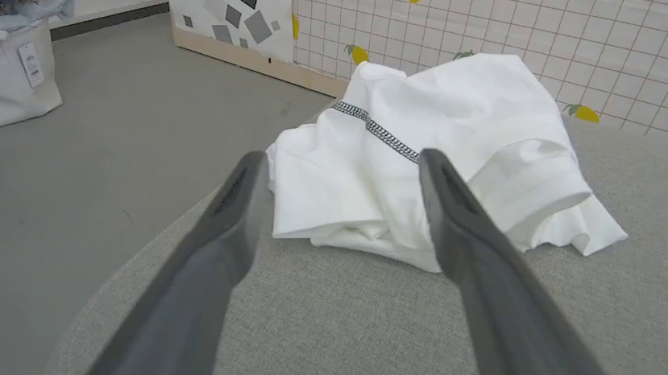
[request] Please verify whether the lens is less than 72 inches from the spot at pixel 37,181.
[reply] Yes
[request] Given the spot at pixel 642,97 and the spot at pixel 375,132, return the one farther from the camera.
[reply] I think the spot at pixel 642,97.
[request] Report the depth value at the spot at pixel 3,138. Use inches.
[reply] Maybe 41.1 inches.
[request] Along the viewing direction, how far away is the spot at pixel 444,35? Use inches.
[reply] Looks like 38.4 inches.
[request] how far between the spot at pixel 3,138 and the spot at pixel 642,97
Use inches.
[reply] roughly 62.8 inches
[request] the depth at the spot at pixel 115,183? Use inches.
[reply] It's roughly 36.5 inches from the lens.
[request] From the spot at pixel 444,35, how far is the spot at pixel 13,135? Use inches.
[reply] I'd say 47.1 inches.
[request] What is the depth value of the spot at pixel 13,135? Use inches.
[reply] That's 41.4 inches.
